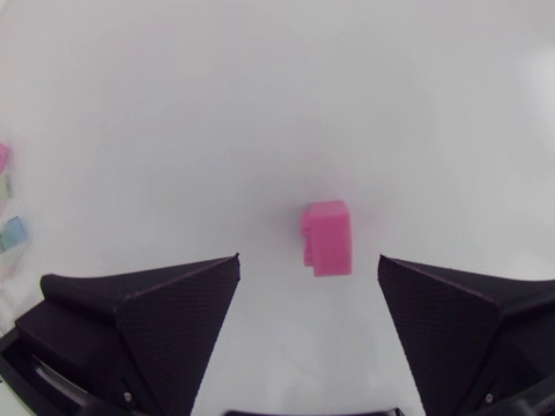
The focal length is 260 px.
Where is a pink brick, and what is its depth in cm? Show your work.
Location: (326, 217)
Edges: (305, 240), (350, 237)
Size in the image = √((350 − 305)² + (240 − 237)²) = 45 px
True size ≈ 2.1 cm
Distance from the camera = focal length × true size / size in the image = 260 × 2.1 / 45 = 12.1 cm
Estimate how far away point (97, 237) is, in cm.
16.0
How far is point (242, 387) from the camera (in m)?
0.18
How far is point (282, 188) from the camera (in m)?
0.15
